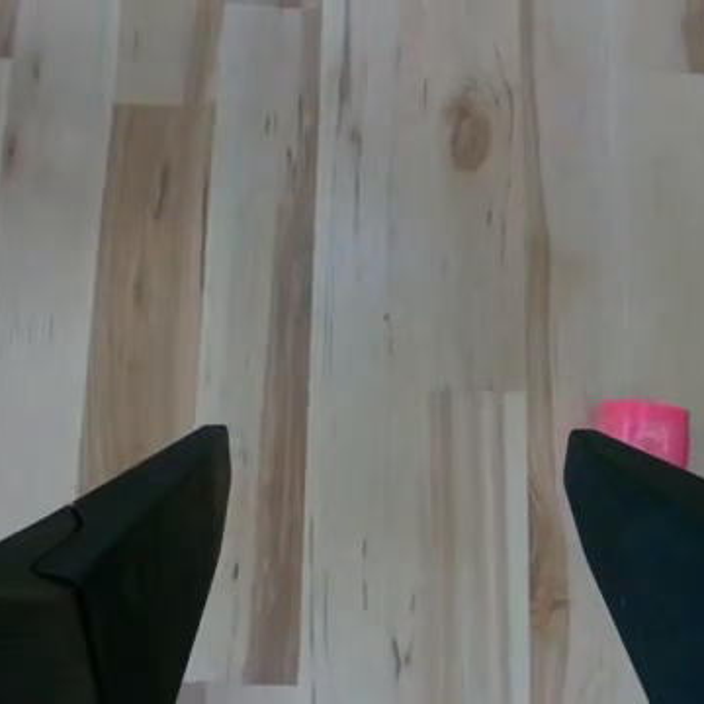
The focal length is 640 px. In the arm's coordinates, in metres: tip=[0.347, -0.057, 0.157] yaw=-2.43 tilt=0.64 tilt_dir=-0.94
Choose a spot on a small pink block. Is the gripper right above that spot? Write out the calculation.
Small pink block: at (646, 423)
Going straight down, the gripper lands at: (346, 509)
Error right in the picture ≈ 0.106 m
Error up in the picture ≈ 0.028 m
Picture right, in the arm's axes = (cos(yaw), sin(yaw)) = (cos(-2.43), sin(-2.43)) = (-0.757, -0.653)
Picture up, in the arm's axes = (-sin(yaw), cos(yaw)) = (0.653, -0.757)
Move = error right × picture right + error up × picture up = 0.106 × (-0.757, -0.653) + 0.028 × (0.653, -0.757) = (-0.062, -0.090) m
Goal = tip + move = (0.347, -0.057) + (-0.062, -0.090) = (0.285, -0.147) m
Length of the move = √((-0.062)² + (-0.090)²) = 0.109 m
Lined up (within 0.02 m)? 0.109 ≥ 0.02, so no
